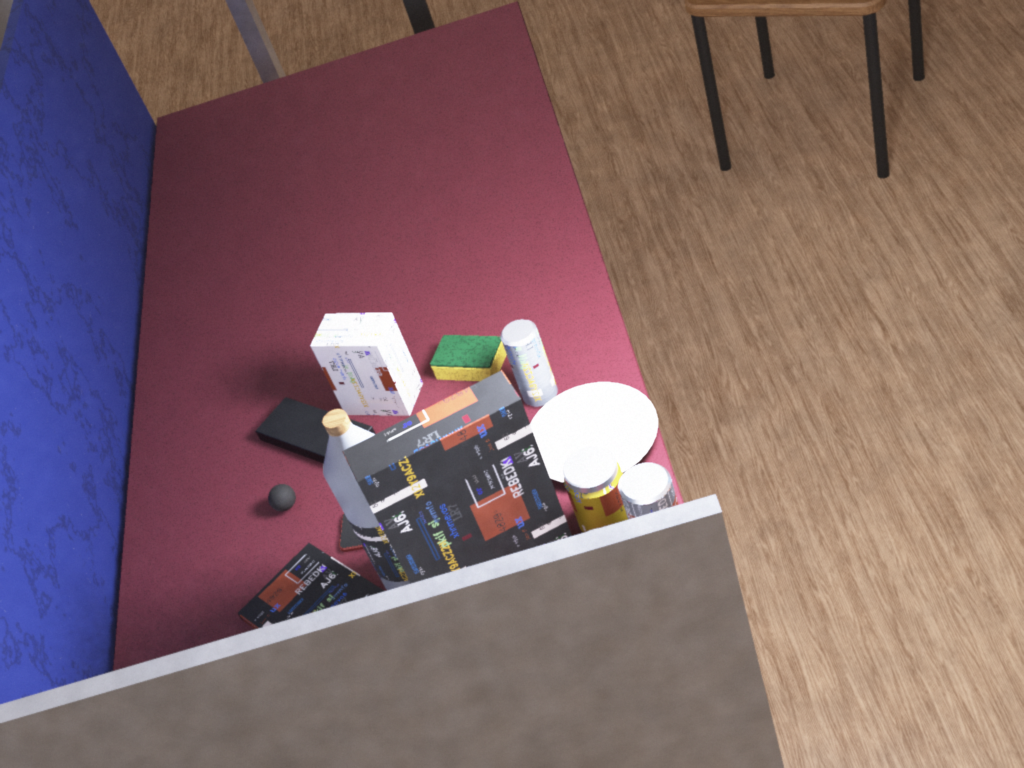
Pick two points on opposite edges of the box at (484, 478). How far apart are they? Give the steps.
Actual span ≈ 20.9 cm
Edges: (383, 530), (540, 451)
Apparent span = √((540 - 383)² + (530 - 451)²) = 176 px
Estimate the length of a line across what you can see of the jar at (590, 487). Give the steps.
Actual span ≈ 6.7 cm
Edges: (568, 494), (619, 479)
Apparent span = √((619 - 568)² + (494 - 479)²) = 53 px
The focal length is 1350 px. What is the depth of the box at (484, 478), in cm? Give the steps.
Depth = focal length × actual span / apparent span = 1350 × 20.9 / 176 = 160.3 cm
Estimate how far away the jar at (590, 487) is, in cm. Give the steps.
Depth = focal length × actual span / apparent span = 1350 × 6.7 / 53 = 170.7 cm
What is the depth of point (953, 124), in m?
3.17
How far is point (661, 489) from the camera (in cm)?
165.0
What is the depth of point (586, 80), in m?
3.71
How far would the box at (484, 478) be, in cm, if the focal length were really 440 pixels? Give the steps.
Depth = focal length × actual span / apparent span = 440 × 20.9 / 176 = 52.2 cm
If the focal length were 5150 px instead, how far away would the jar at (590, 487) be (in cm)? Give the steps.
Depth = focal length × actual span / apparent span = 5150 × 6.7 / 53 = 651.0 cm
